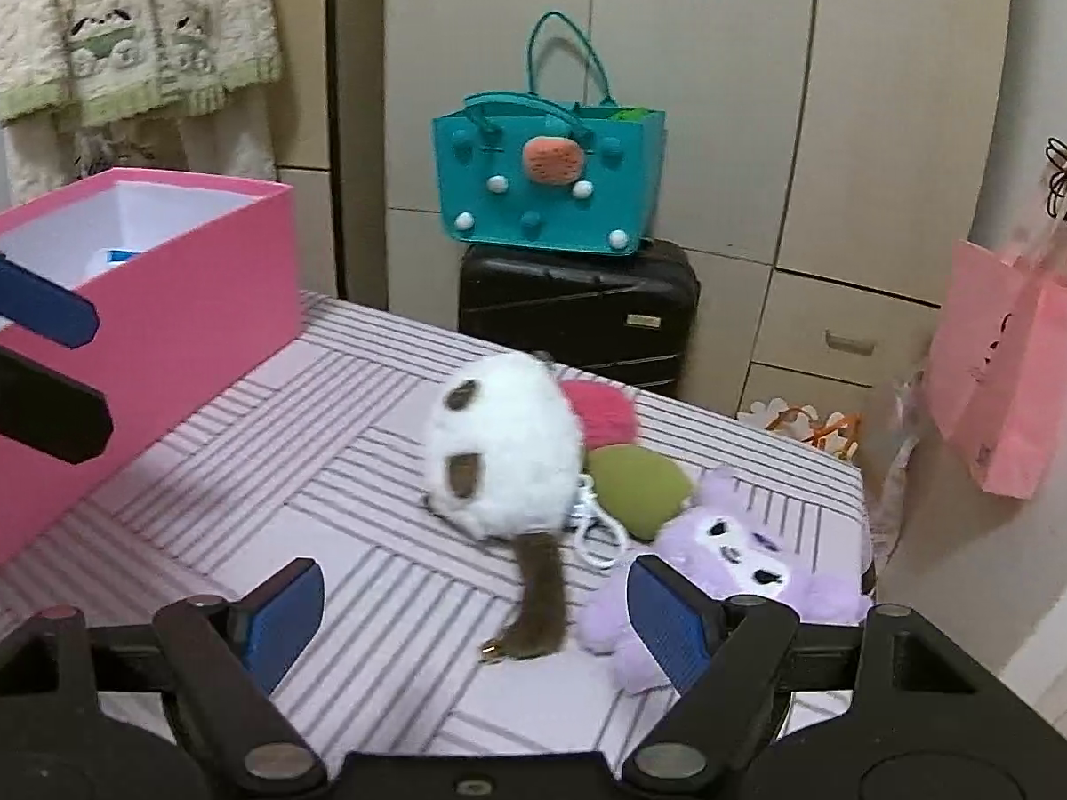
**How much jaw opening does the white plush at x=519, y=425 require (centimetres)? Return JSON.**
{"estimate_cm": 7}

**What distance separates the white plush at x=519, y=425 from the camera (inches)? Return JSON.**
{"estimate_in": 11}

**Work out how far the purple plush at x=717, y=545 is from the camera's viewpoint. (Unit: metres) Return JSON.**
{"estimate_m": 0.25}

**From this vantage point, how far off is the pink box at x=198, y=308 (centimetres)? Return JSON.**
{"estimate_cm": 36}

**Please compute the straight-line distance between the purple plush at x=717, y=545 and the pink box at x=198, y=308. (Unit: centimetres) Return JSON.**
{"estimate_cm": 30}

